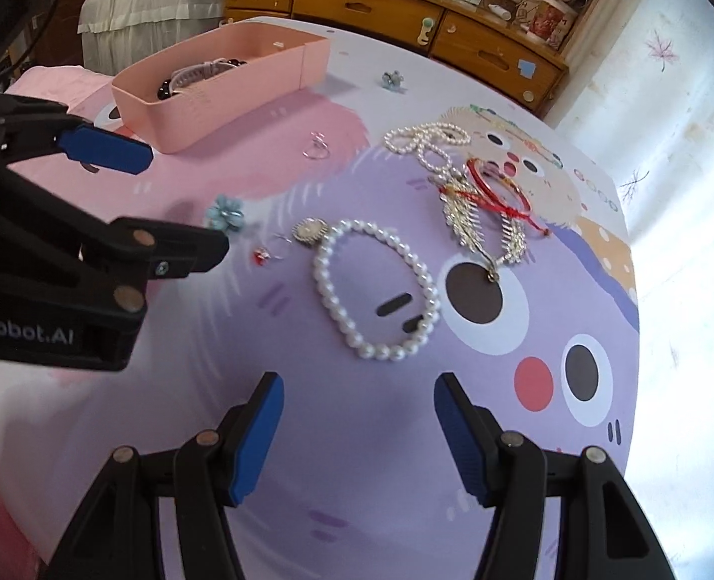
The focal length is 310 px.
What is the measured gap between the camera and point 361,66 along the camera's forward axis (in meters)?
0.288

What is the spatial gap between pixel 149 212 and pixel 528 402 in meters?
0.255

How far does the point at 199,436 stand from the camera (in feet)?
0.237

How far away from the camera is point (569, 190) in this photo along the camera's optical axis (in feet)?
0.852

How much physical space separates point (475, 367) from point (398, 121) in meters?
0.211

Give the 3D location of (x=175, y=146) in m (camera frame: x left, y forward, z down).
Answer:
(0.131, 0.176, -0.105)

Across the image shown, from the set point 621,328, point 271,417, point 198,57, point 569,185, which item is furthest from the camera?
point 569,185

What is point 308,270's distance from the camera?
0.518ft

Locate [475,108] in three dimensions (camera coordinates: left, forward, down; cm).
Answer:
(-13.7, 29.2, -21.2)

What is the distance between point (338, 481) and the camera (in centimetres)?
11.5

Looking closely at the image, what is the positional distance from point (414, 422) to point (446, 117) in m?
0.275

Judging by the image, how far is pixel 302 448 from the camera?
4.69 inches

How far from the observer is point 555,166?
10.88 inches

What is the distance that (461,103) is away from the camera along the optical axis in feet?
0.950

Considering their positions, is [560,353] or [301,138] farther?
[301,138]

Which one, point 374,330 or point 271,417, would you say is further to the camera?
point 374,330

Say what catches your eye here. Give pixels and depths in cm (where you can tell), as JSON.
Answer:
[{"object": "pearl bracelet", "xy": [375, 290]}, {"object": "table", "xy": [358, 479], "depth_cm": 11.7}]

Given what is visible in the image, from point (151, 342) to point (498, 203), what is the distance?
8.85 inches
